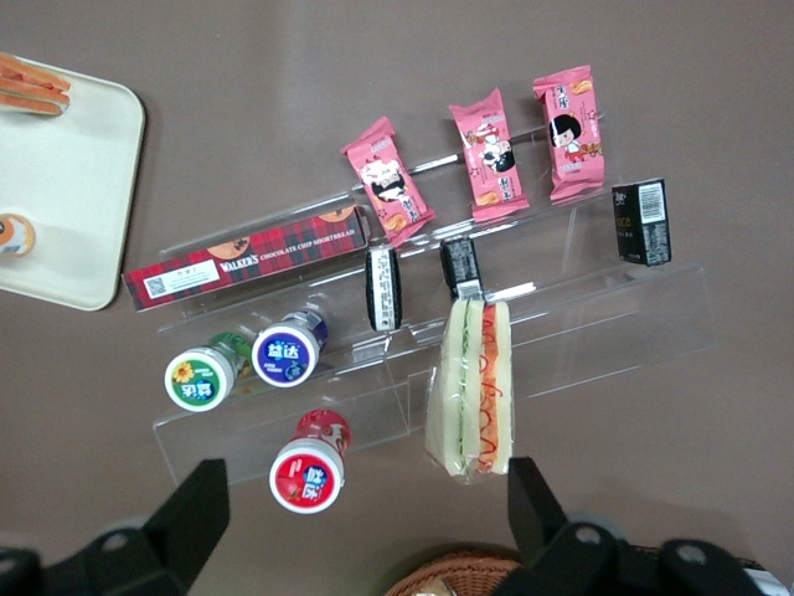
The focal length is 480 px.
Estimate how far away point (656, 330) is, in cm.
57.4
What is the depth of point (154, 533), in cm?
10.5
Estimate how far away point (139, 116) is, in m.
0.54
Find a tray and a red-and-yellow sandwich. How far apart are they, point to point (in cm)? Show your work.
Tray: at (70, 199), depth ≈ 56.1 cm
Red-and-yellow sandwich: at (472, 386), depth ≈ 36.6 cm
Difference in the image plane ≈ 48.4 cm
Depth difference = 56.1 − 36.6 = 19.5 cm
Total distance = √(difference in the image plane² + depth difference²) = √(48.4² + 19.5²) = 52.2 cm
